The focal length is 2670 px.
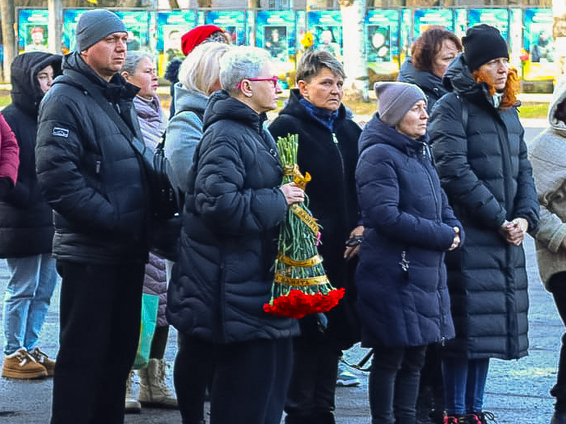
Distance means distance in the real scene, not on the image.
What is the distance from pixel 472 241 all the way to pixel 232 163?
2.11 meters

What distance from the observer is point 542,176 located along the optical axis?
13.0 m

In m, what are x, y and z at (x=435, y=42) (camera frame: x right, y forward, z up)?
(0.80, 13.94, 0.89)

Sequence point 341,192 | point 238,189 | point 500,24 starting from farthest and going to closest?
point 500,24 → point 341,192 → point 238,189

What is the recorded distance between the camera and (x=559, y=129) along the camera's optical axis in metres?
13.0

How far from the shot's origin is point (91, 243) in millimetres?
10931

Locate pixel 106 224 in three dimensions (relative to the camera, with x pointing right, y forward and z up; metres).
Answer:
(-0.71, 10.74, -0.05)

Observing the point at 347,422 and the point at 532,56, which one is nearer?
the point at 347,422

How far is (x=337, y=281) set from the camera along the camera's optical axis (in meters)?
12.5

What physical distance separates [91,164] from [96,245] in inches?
13.1

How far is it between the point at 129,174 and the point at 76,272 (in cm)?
46

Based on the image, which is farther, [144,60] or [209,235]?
[144,60]

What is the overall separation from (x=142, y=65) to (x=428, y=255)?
288 centimetres

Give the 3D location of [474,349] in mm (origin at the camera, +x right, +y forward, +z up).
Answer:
(877, 12231, -632)

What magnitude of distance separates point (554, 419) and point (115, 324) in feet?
8.49

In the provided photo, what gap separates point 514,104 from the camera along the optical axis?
12.8 meters

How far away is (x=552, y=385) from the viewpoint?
15162 millimetres

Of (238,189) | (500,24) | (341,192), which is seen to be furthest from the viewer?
(500,24)

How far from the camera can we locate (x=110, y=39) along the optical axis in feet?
36.7

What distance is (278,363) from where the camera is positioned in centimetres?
1104

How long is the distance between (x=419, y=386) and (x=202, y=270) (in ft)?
9.67

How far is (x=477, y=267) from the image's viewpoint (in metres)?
12.4

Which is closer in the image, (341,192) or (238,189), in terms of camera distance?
(238,189)
